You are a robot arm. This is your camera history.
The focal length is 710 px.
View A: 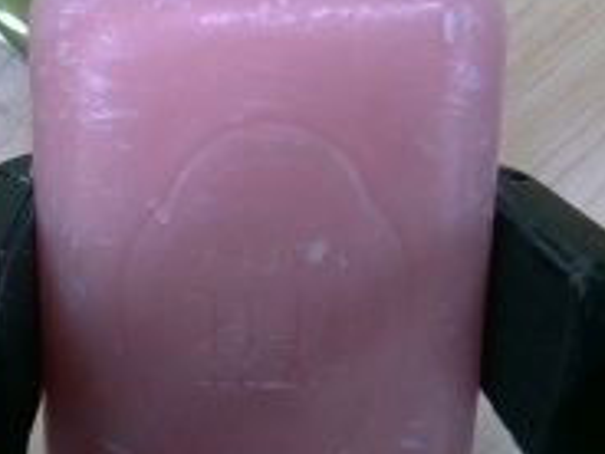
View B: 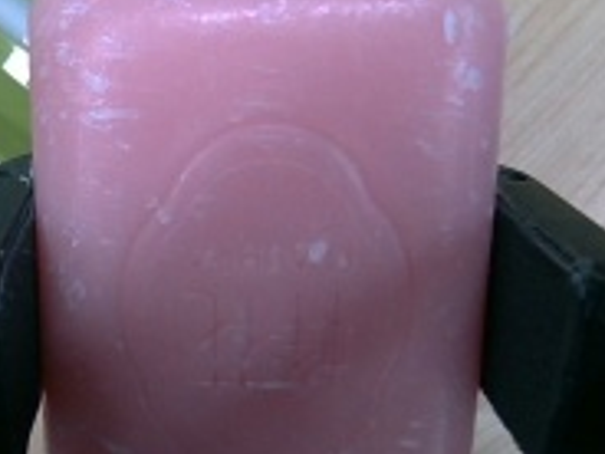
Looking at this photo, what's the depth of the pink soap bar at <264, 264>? Its depth is about 8.1 cm.
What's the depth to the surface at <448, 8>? Roughly 7.8 cm from the viewpoint.
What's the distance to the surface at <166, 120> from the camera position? Maybe 7.5 cm.
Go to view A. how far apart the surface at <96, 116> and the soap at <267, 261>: Looks like 2.5 cm.
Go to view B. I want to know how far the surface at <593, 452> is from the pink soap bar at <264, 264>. Looks like 4.0 cm.
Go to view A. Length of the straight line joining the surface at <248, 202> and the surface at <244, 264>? It's about 0.7 cm.
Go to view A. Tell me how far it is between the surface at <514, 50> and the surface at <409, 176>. I get 10.3 cm.
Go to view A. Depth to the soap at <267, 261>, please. Looks like 8.0 cm.
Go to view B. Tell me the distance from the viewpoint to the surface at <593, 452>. Around 8.3 cm.
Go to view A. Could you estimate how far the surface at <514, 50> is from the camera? Estimated at 17.1 cm.
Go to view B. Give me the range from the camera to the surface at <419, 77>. It's 7.9 cm away.
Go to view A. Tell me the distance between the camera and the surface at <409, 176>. Close to 8.1 cm.
